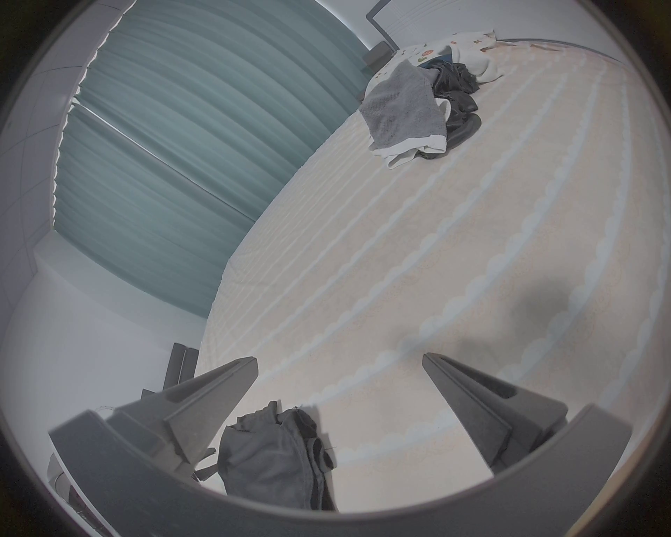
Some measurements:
Tell me the depth offset from the spot at pixel (489, 204) to the spot at pixel (368, 186).
A) 196 mm
B) 99 mm
C) 387 mm
Answer: A
Looking at this photo, is the spot at pixel (292, 221) or the spot at pixel (352, 358) farther from where the picture was taken?
A) the spot at pixel (352, 358)
B) the spot at pixel (292, 221)
Answer: B
From this vantage point, how far off is the spot at pixel (220, 127)?
A) 535 mm
B) 987 mm
C) 1824 mm
D) 289 mm
Answer: B
distance camera the spot at pixel (326, 113)
A) 1125 mm
B) 1633 mm
Answer: A
Looking at this photo, what's the depth of the spot at pixel (307, 128)?
A) 1172 mm
B) 721 mm
Answer: A
